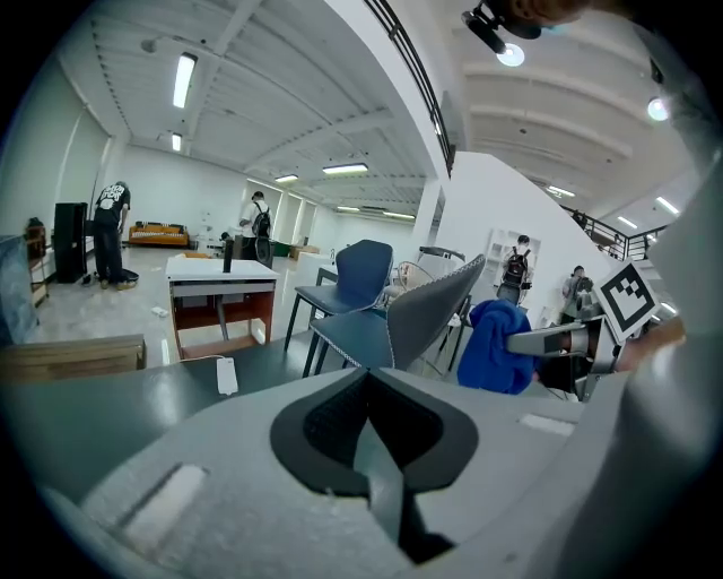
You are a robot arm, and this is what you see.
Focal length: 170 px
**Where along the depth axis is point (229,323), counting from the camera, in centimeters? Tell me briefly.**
The distance from the camera to point (229,323) is 131.1 cm.

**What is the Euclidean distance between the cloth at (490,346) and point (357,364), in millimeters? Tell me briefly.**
A straight line from the cloth at (490,346) to point (357,364) would be 385 mm long.

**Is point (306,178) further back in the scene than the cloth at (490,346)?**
Yes.

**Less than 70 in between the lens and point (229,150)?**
No.

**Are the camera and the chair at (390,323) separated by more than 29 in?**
No.

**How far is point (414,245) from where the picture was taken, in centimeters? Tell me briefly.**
Point (414,245) is at a depth of 286.3 cm.

